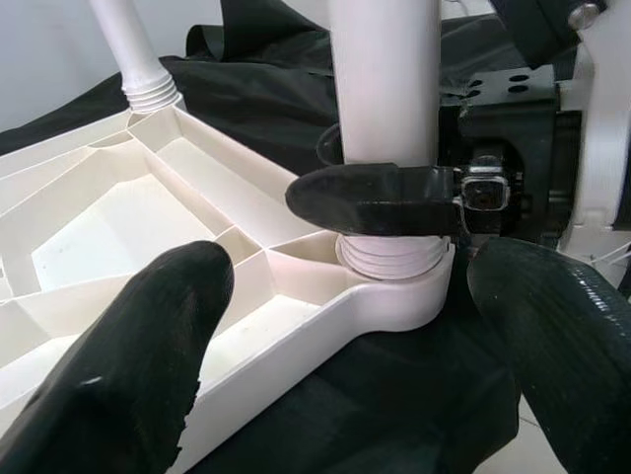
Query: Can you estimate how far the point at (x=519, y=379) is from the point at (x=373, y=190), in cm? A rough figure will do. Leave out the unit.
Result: 8
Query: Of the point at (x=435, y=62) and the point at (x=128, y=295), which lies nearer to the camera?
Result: point at (x=128, y=295)
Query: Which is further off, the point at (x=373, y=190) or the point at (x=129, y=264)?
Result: point at (x=129, y=264)
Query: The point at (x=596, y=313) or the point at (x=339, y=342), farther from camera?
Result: point at (x=339, y=342)
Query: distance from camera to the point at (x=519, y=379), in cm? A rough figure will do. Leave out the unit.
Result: 8
